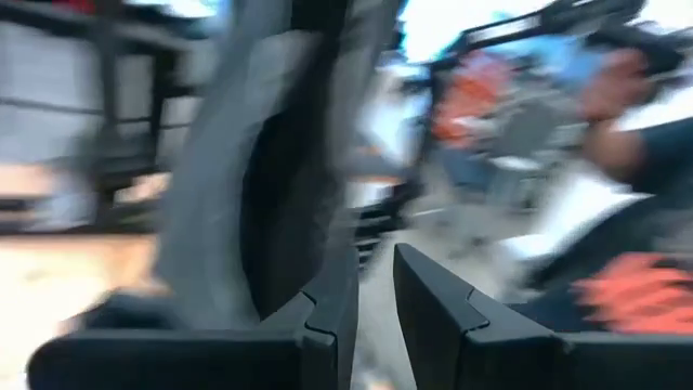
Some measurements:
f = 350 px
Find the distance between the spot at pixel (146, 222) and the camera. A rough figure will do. 60 cm
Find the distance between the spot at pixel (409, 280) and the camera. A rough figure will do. 9 cm
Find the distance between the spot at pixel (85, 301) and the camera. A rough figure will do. 46 cm
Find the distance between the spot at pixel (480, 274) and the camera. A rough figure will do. 229 cm
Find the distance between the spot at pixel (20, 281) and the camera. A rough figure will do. 45 cm
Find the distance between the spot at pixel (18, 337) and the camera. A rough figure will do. 40 cm
